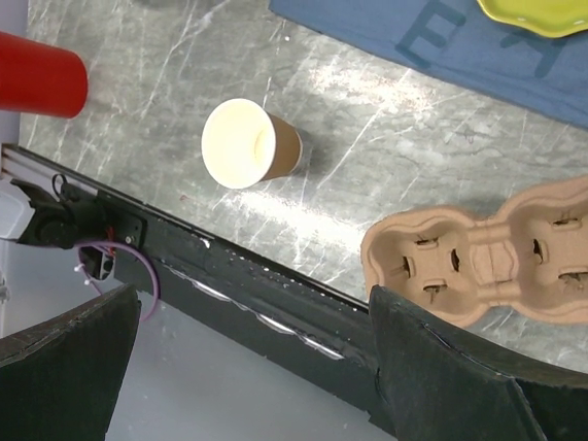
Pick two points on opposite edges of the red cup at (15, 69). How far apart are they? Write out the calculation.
Real size ≈ 10.3 cm
Opposite edges: (4, 109), (25, 39)
Size in the image = √((25 − 4)² + (109 − 39)²) = 73 px
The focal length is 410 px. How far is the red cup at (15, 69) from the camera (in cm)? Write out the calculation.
Depth = focal length × real size ÷ size in the image = 410 × 10.3 ÷ 73 = 57.8 cm
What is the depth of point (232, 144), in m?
0.451
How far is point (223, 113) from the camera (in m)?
0.416
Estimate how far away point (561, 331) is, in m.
0.368
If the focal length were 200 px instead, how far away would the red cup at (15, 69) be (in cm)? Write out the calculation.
Depth = focal length × real size ÷ size in the image = 200 × 10.3 ÷ 73 = 28.2 cm
